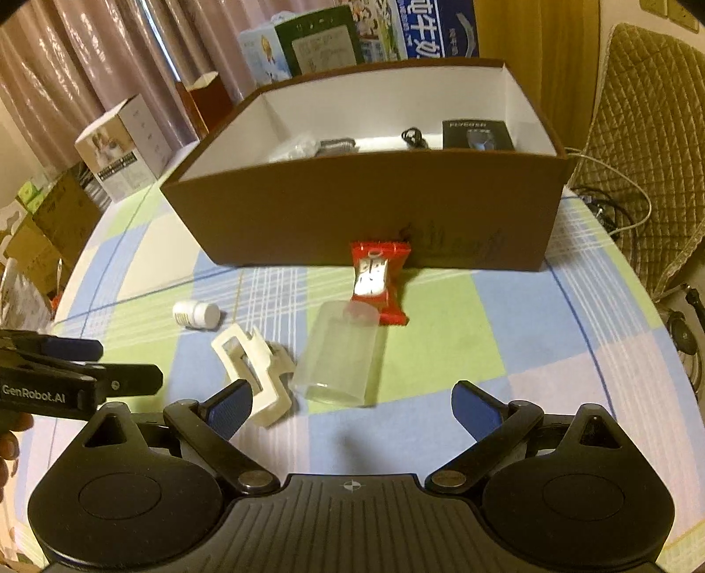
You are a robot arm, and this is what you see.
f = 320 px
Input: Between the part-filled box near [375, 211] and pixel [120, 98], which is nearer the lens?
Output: The part-filled box near [375, 211].
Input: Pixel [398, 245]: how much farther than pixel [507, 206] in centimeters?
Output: 5.7 cm.
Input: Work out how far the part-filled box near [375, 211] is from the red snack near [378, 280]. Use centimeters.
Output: 5.2 cm.
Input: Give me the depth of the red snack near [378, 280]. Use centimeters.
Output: 25.3 cm.
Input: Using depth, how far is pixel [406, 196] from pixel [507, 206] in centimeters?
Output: 7.3 cm.
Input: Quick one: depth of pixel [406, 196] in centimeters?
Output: 22.3 cm.
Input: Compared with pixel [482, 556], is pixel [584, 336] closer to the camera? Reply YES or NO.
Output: NO.
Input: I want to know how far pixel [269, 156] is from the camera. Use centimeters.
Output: 41.3 cm.
